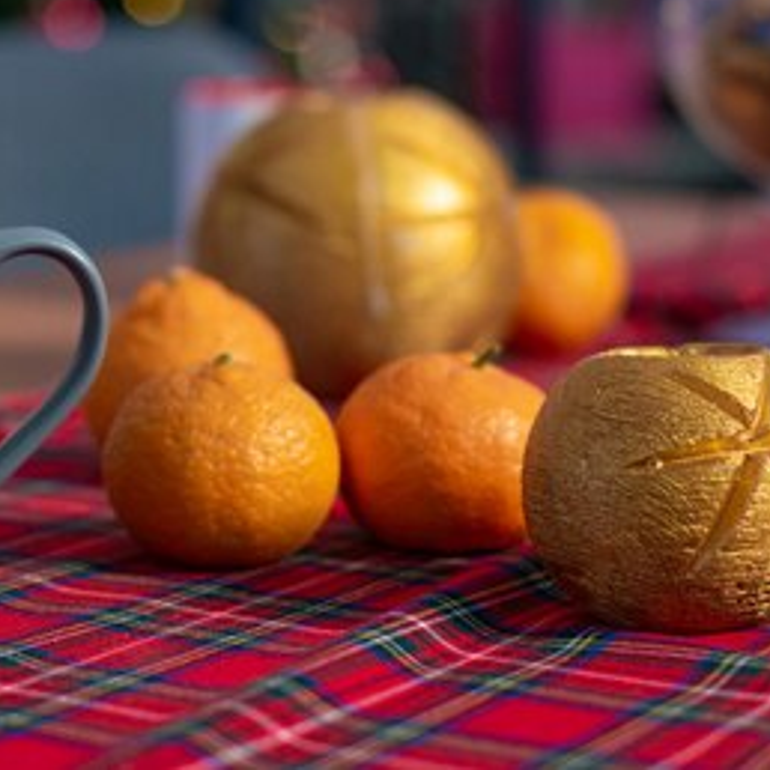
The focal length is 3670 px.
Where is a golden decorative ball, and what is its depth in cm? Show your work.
Position in the image: (365, 231)
Edge pixels: (204, 201), (517, 258)
Span in the image = sqrt((517 - 204)^2 + (258 - 201)^2) = 318 px
True span ≈ 10.5 cm
Depth = focal length * true span / span in the image = 3670 * 10.5 / 318 = 121.2 cm
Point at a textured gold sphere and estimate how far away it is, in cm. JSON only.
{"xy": [684, 484], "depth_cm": 95.3}
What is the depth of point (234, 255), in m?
1.226
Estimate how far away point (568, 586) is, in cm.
96.8
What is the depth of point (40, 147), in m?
1.862
